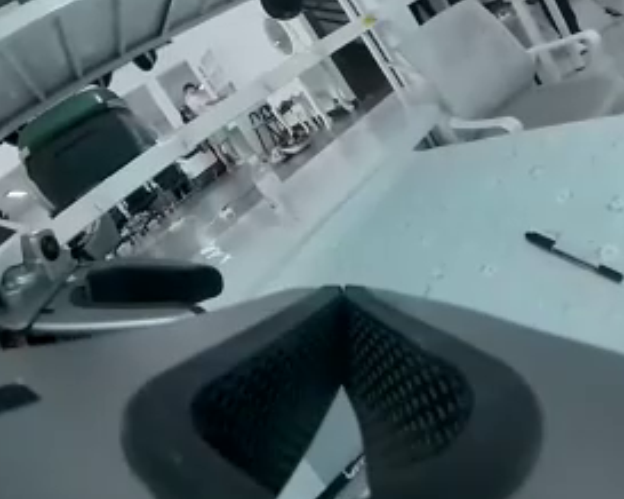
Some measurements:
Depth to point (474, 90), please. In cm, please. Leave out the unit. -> 101.9
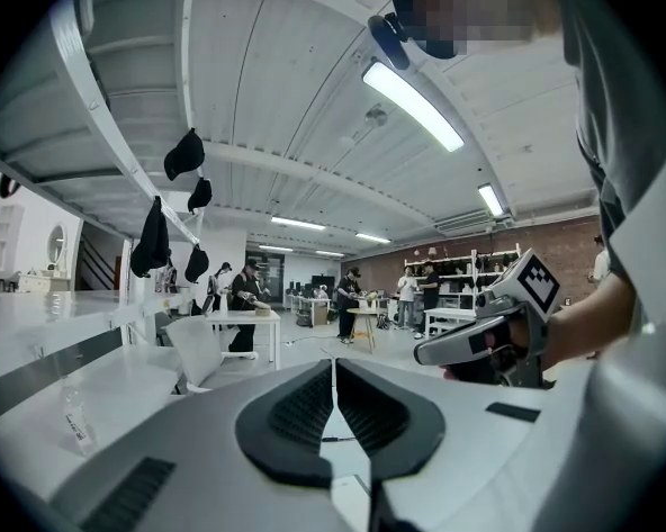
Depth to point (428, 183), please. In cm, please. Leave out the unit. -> 256.4
